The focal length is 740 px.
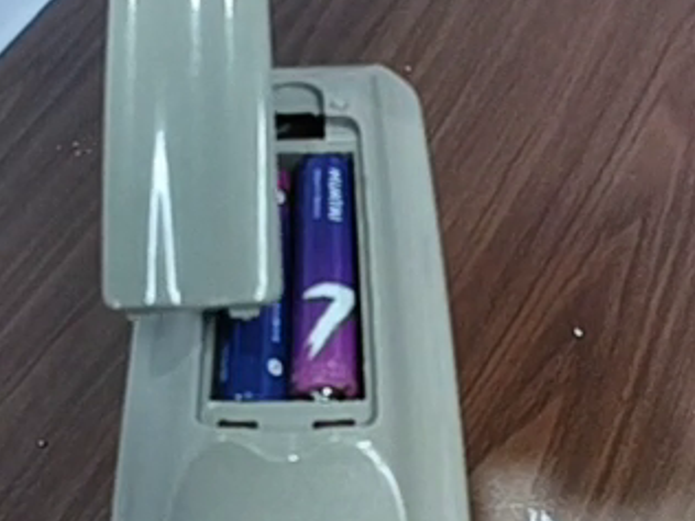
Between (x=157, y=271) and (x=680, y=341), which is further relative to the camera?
(x=680, y=341)

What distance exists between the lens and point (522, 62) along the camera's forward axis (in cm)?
34.2

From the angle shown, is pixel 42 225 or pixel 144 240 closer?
pixel 144 240

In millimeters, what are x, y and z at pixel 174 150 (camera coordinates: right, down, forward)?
(-23, -14, 94)

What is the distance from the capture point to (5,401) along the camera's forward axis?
30.9cm

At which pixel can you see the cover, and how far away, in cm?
(190, 128), 9.5 cm

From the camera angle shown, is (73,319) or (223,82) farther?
(73,319)

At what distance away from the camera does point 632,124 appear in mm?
308

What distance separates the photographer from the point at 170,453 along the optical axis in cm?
9.3

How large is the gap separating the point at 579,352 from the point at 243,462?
196 mm

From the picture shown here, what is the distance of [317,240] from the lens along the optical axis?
0.110 meters

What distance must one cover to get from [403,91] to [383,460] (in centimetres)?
7.3

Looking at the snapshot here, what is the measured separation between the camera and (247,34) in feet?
0.323

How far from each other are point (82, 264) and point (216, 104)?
27.1 cm

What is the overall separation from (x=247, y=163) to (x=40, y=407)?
25.2cm

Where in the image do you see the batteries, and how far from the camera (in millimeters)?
[320, 286], 106 millimeters

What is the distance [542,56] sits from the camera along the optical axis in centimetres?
34.2

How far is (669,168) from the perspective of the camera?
0.292 metres

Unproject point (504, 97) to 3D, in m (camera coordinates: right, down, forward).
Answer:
(0.074, -0.075, 0.333)
